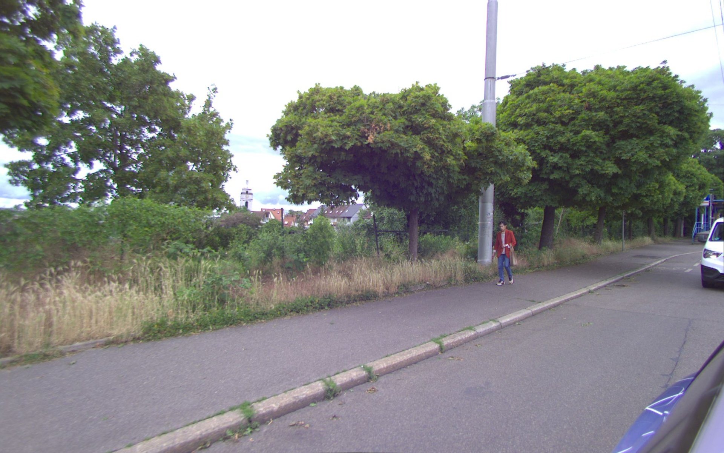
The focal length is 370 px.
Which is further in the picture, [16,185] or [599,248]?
[599,248]

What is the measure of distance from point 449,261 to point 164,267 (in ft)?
21.8

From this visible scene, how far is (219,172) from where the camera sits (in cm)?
1430

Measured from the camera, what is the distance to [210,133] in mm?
12422

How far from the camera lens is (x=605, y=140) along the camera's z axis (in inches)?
431

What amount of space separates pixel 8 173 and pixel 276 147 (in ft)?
33.5

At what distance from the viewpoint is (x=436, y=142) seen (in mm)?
6554

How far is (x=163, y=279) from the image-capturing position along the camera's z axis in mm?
5265

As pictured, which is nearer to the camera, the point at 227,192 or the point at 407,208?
the point at 407,208

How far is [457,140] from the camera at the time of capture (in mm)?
7300

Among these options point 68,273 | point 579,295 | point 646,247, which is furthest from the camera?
point 646,247

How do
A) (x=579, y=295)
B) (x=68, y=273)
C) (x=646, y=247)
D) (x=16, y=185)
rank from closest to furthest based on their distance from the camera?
(x=68, y=273) → (x=579, y=295) → (x=16, y=185) → (x=646, y=247)

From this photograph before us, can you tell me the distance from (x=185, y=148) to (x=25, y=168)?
18.8ft

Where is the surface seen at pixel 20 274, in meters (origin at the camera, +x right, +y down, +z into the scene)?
(-4.11, 0.62, 4.57)

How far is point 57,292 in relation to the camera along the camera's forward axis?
458 cm

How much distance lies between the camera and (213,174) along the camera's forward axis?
12.3 m

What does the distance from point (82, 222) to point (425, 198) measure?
6.19 metres

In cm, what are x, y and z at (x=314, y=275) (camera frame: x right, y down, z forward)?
(-83, 100, 731)

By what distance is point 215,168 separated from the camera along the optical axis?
43.8 feet

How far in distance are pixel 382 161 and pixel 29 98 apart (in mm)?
4939

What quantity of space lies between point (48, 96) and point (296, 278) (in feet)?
14.2

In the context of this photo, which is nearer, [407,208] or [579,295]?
[579,295]

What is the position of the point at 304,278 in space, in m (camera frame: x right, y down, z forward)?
(-0.97, 0.99, 6.88)
